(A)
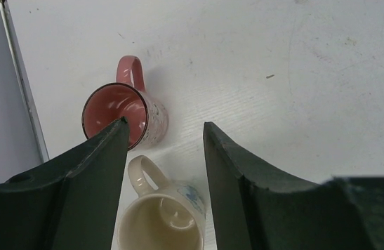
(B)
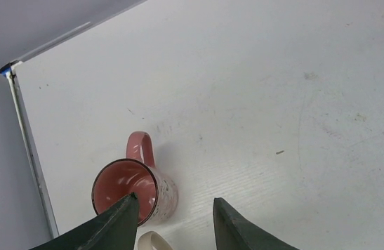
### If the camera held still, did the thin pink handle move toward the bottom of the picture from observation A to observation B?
Yes.

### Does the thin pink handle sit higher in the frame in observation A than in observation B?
Yes.

